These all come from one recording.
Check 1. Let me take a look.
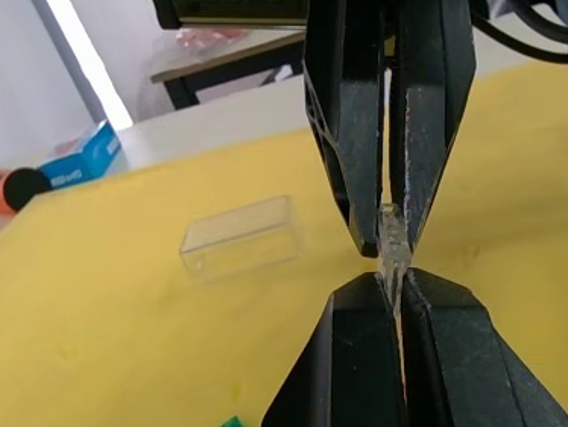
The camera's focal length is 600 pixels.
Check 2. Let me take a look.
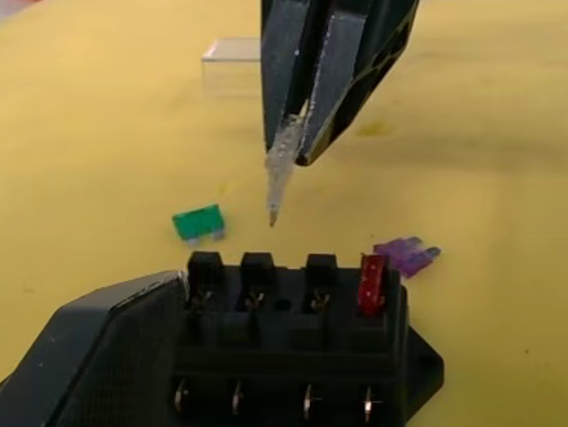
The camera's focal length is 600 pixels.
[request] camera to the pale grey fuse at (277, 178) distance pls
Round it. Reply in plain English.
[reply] The depth is 12 centimetres.
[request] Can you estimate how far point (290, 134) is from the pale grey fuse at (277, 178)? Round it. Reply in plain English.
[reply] 1 centimetre or so.
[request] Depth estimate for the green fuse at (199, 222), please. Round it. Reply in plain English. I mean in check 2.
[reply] The depth is 23 centimetres.
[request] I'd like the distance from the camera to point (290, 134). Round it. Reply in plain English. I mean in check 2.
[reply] Roughly 12 centimetres.
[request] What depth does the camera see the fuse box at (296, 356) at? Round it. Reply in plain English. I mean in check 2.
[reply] Depth: 14 centimetres.
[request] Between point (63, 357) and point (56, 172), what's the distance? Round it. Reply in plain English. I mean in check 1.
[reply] Straight line: 36 centimetres.
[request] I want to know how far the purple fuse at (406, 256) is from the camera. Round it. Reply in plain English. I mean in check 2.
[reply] 20 centimetres from the camera.
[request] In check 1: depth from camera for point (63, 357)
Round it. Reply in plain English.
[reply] I'd estimate 32 centimetres.
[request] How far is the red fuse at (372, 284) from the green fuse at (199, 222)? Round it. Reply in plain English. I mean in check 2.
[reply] Roughly 10 centimetres.
